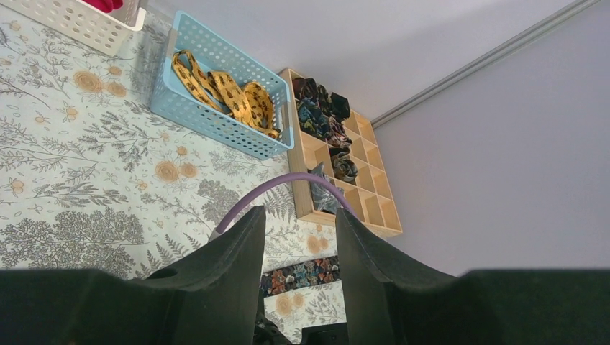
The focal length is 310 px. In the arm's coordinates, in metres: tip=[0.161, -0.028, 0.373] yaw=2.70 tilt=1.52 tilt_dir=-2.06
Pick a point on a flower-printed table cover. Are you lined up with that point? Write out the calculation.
Flower-printed table cover: at (121, 186)
Going straight down, the gripper lands at: (83, 322)
Gap right in the image ~ -0.019 m (as if seen from straight overhead; perspective puts the point's pixel right of the landing spot)
Gap up in the image ~ 0.183 m
Image right, in the arm's axes = (cos(yaw), sin(yaw)) = (cos(2.70), sin(2.70)) = (-0.904, 0.427)
Image up, in the arm's axes = (-sin(yaw), cos(yaw)) = (-0.427, -0.904)
Move = gap right * image right + gap up * image up = -0.019 * (-0.904, 0.427) + 0.183 * (-0.427, -0.904) = (-0.061, -0.174) m
Target = tip + move = (0.161, -0.028) + (-0.061, -0.174) = (0.100, -0.202) m
Length of the move = sqrt((-0.061)**2 + (-0.174)**2) = 0.184 m
Lined up (within 0.02 m)? 0.184 >= 0.02, so no
